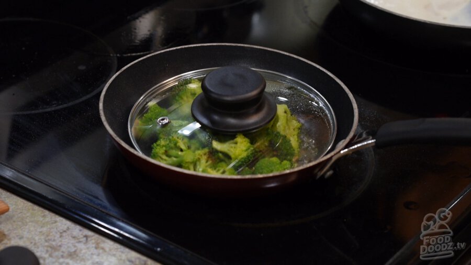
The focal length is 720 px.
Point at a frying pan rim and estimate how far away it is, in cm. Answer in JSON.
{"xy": [230, 176], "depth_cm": 63.7}
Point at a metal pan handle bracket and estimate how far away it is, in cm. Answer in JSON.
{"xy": [348, 150], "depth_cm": 67.1}
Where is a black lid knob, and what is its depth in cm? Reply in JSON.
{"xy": [233, 100], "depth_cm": 67.4}
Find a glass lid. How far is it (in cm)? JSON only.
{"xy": [232, 146], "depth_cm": 68.9}
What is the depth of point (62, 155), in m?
0.752
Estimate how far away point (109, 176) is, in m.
0.723
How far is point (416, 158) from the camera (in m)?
0.768
